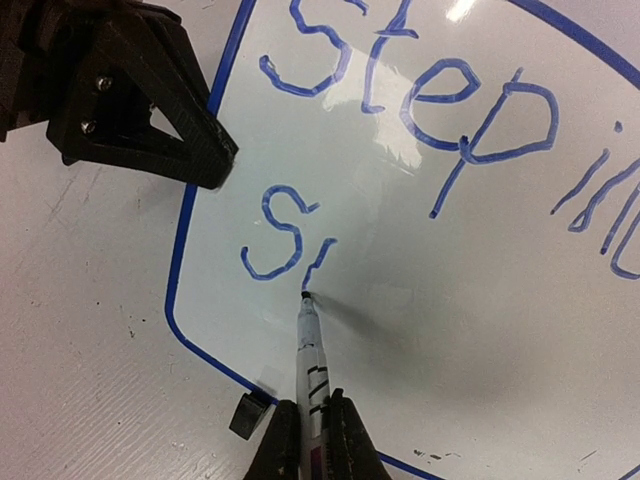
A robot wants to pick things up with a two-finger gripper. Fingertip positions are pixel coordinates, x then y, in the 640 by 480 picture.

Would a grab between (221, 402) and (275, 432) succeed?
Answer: Yes

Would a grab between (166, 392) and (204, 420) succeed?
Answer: No

